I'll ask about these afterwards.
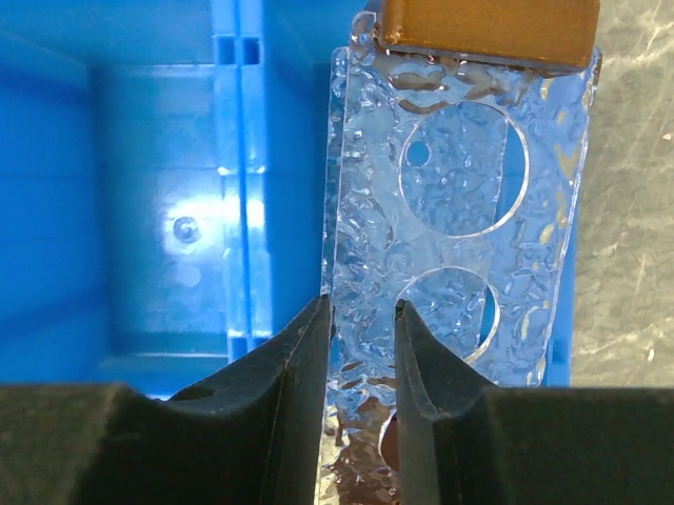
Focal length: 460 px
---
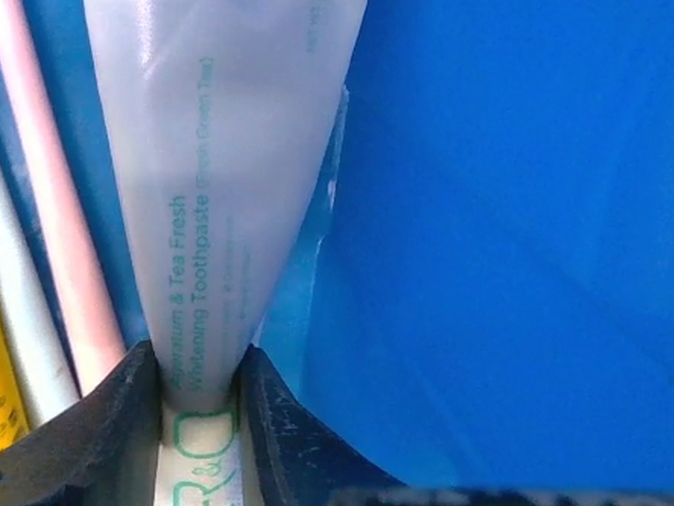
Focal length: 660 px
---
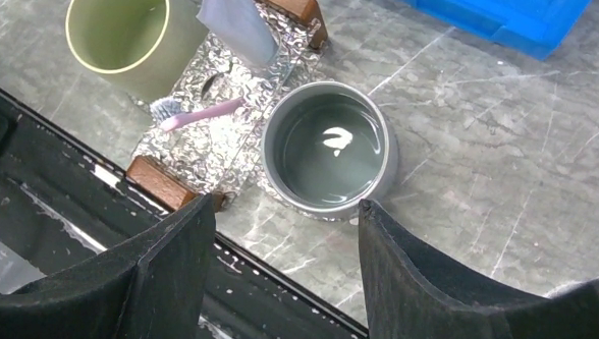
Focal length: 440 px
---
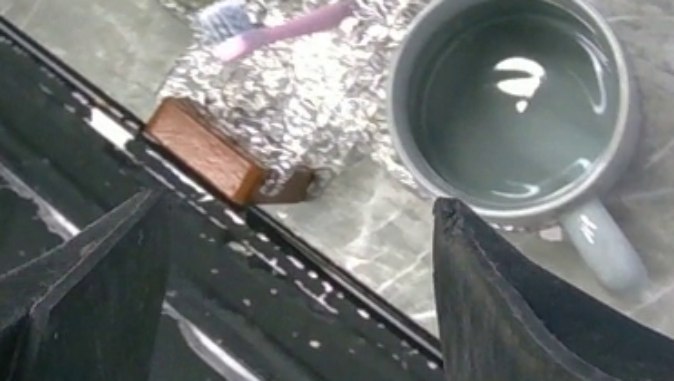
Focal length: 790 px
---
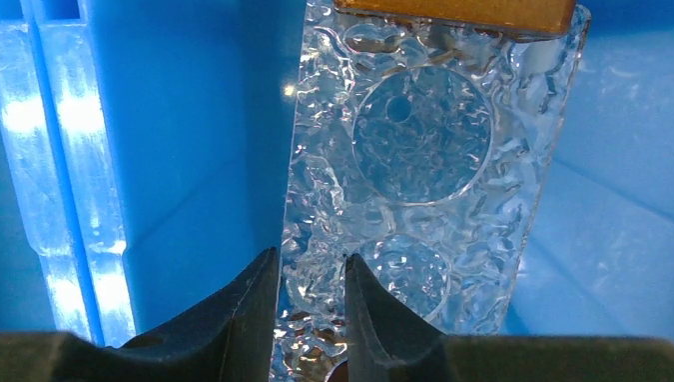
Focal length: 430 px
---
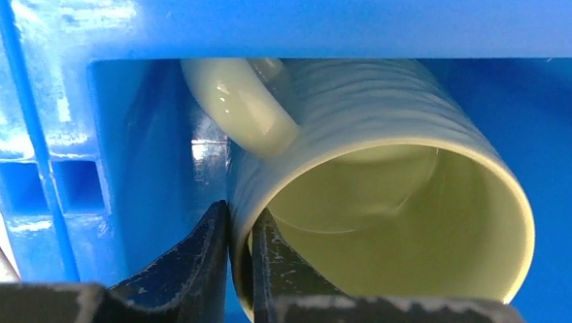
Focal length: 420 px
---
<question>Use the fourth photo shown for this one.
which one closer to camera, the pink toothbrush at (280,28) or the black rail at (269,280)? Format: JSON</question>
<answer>{"answer": "pink toothbrush"}</answer>
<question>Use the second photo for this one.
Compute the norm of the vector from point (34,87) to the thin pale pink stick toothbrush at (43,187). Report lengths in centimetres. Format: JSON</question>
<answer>{"answer_cm": 1.9}</answer>
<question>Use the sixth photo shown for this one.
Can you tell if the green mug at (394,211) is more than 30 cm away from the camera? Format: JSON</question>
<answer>{"answer": false}</answer>
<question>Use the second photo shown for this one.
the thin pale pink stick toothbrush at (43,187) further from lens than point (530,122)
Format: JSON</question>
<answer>{"answer": true}</answer>
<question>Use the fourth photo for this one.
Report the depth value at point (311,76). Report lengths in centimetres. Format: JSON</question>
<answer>{"answer_cm": 33.6}</answer>
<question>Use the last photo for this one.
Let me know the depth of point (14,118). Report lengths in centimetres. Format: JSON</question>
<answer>{"answer_cm": 7.0}</answer>
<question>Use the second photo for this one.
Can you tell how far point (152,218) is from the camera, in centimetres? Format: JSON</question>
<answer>{"answer_cm": 11.1}</answer>
